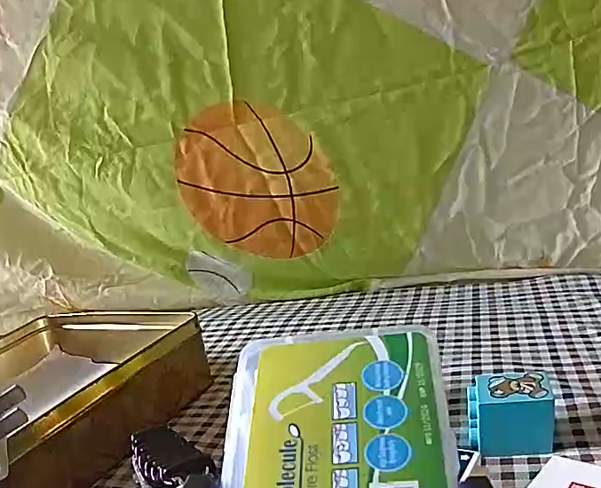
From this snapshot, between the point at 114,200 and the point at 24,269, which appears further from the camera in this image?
the point at 24,269

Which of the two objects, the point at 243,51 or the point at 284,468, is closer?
the point at 284,468

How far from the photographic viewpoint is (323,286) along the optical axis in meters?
0.541

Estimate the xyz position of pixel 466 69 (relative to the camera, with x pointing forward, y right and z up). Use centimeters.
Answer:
(45.9, 14.4, 16.1)

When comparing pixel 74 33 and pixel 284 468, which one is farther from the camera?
pixel 74 33

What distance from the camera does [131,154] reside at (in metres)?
0.526

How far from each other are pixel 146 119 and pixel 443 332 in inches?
13.40

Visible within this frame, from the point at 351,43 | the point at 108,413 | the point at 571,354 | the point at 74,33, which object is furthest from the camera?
the point at 74,33

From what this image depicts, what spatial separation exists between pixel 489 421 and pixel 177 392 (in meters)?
0.206

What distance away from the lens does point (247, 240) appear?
0.527 meters

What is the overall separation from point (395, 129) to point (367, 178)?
2.03 inches

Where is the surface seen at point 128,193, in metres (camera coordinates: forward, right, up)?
(0.536, -0.174, 0.055)

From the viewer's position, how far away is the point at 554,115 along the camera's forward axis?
0.452m

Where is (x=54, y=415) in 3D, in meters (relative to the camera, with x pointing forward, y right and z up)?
(0.255, -0.130, -0.084)

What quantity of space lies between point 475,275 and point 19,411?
1.428ft

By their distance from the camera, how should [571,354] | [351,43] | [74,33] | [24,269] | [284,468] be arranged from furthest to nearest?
1. [24,269]
2. [74,33]
3. [351,43]
4. [571,354]
5. [284,468]

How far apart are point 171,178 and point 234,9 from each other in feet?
0.573

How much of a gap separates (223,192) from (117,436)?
0.278m

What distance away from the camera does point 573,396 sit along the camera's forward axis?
0.905 feet

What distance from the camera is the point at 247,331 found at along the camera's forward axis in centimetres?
48.2

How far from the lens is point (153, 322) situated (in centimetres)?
41.1

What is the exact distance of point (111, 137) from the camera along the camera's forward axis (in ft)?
1.723

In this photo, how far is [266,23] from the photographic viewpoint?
479 mm
